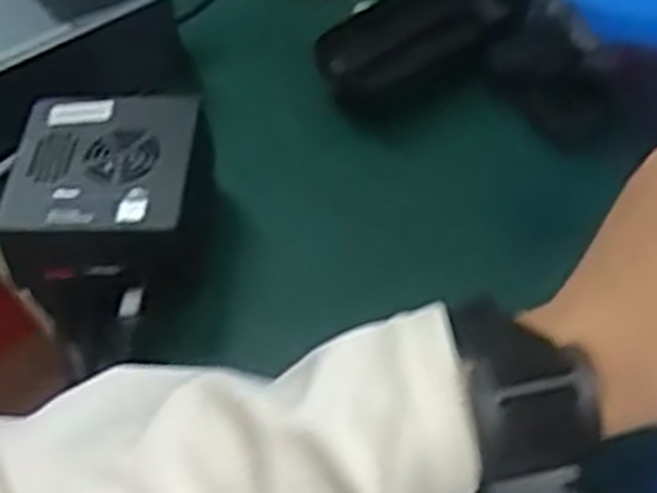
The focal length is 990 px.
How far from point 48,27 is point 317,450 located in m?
0.258

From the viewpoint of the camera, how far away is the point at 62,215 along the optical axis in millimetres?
371

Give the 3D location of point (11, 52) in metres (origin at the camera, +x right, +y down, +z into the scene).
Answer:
(-0.140, -0.086, 0.433)

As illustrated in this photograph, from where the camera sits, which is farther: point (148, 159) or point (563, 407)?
point (148, 159)

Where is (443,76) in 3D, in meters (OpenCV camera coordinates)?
(0.056, -0.083, 0.482)

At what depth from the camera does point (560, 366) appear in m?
0.279

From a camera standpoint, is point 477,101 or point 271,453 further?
point 477,101

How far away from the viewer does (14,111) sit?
44.7cm

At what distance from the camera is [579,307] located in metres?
0.291

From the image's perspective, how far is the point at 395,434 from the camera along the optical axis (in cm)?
28.3

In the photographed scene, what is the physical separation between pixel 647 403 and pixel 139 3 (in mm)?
300

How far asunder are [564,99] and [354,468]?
24.1 centimetres

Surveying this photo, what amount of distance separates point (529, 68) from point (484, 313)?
0.190 metres

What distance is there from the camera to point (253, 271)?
16.78 inches

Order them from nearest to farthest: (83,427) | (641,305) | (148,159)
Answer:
(641,305) < (83,427) < (148,159)

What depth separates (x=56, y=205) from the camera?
37.3 cm

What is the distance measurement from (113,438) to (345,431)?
0.076m

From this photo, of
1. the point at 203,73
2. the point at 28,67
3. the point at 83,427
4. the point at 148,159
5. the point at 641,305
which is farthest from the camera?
the point at 203,73

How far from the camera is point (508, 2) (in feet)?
1.635

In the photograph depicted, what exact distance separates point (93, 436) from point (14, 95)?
0.646 ft

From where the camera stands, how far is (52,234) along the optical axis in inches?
14.61

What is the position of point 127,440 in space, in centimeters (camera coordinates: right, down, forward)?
(-6.1, 5.9, 30.3)
